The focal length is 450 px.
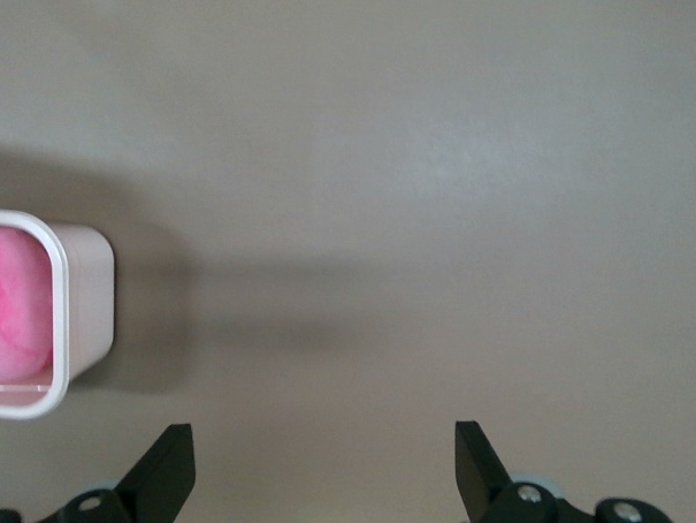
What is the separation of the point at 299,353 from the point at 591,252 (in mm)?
409

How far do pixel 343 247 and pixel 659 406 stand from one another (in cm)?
47.5

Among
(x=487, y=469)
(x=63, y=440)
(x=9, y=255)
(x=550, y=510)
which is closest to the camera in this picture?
(x=550, y=510)

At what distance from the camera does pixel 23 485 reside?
69.3cm

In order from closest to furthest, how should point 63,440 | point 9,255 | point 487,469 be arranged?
point 487,469, point 9,255, point 63,440

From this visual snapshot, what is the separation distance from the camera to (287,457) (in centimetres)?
64.4

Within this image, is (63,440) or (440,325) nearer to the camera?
(440,325)

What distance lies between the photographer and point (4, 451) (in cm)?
68.8

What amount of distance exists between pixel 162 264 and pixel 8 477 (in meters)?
0.43

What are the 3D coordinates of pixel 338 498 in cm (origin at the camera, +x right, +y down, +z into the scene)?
(-1.3, 34.7, 64.5)

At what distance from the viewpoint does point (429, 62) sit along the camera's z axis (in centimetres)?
55.4

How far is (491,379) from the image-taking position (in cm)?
60.0

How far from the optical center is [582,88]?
0.54 metres

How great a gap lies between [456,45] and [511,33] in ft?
0.22

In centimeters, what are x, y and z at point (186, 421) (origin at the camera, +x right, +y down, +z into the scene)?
(-23.7, 23.5, 65.2)

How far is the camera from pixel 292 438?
2.097ft

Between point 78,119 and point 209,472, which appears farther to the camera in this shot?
point 209,472

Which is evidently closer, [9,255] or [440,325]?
[9,255]

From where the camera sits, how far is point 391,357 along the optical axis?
1.998 ft

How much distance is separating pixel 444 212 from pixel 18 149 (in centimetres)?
59.0

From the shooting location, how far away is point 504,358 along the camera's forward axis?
1.950ft

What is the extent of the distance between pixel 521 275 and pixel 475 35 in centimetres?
30.7

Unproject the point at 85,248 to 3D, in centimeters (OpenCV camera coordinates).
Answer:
(-32.1, -1.6, 54.7)
